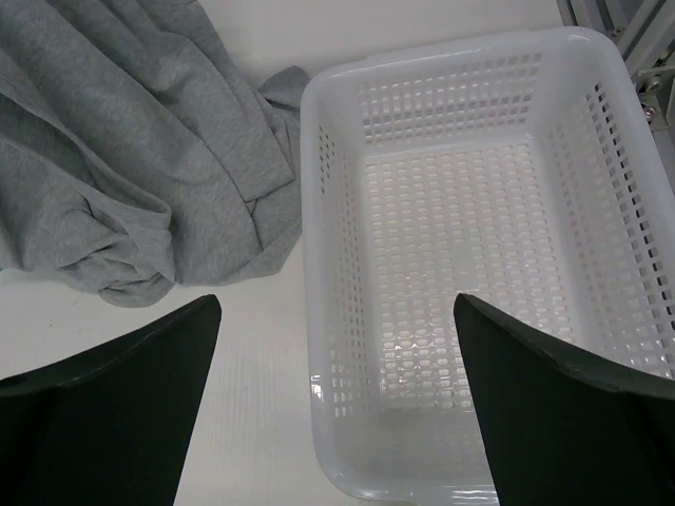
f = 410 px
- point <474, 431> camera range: 0.337 meters
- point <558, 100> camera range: 0.388 meters
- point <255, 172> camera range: 0.445 meters
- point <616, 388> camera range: 0.068 meters
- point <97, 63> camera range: 0.340 meters
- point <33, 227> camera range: 0.424 meters
